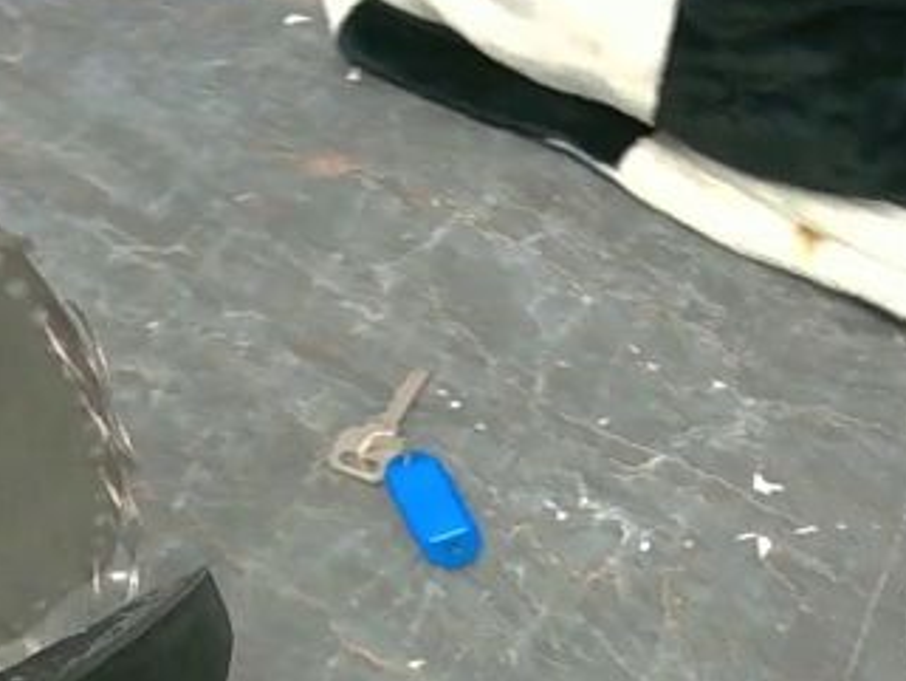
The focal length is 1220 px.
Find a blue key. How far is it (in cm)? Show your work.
Position in the image: (441, 526)
Opposite edges: (403, 453), (463, 566)
Size in pixels = sqrt((463 - 403)**2 + (566 - 453)**2) = 128 px
Physical size ~ 4.6 cm
Depth = focal length * physical size / size in pixels = 1220 * 4.6 / 128 = 43.8 cm
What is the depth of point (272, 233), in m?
0.494
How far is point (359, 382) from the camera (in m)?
0.459
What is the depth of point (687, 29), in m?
0.465
